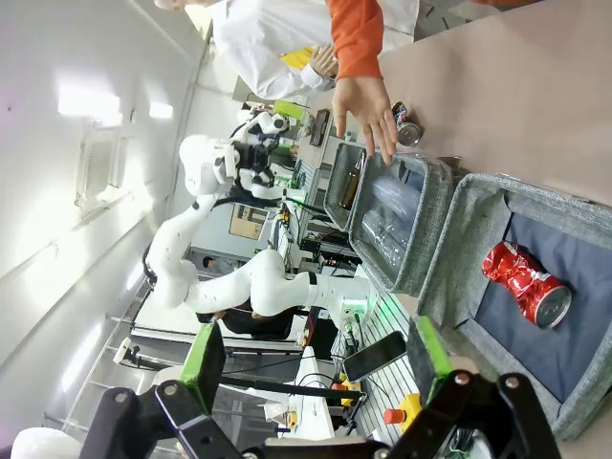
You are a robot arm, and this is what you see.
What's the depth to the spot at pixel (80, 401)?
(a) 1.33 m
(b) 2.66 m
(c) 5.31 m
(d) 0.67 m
(b)
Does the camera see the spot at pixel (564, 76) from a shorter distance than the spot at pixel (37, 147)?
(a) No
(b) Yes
(b)
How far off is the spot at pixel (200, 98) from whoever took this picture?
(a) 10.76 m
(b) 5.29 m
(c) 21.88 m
(b)
